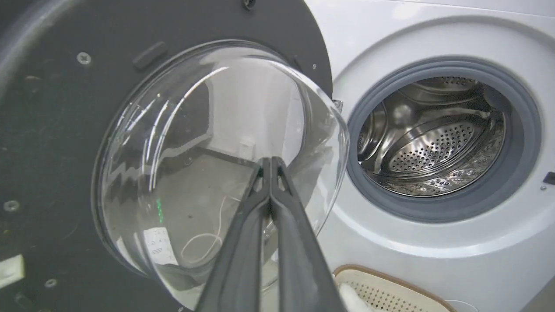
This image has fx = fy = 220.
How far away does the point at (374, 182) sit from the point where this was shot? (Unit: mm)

Roughly 486 millimeters.

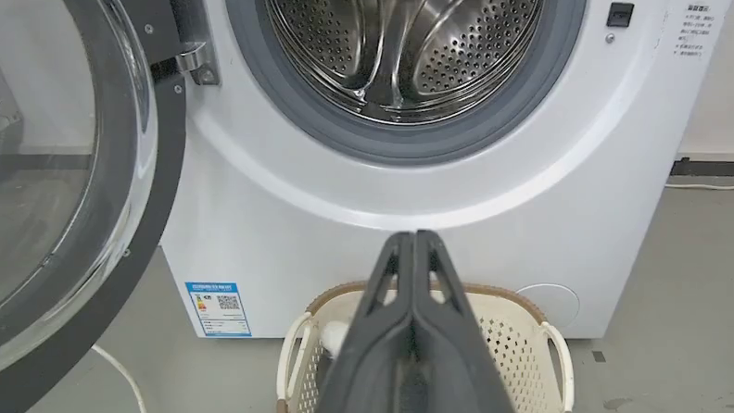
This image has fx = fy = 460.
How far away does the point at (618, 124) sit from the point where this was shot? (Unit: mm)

Roughly 445 millimeters.

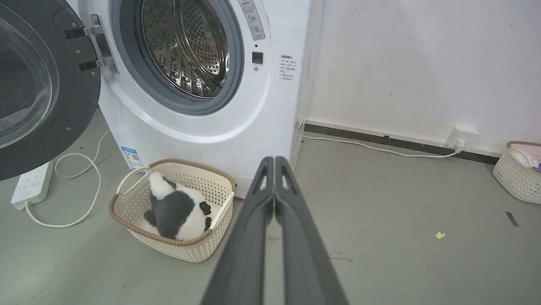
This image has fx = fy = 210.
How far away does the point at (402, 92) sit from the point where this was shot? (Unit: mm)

Roughly 858 millimeters.

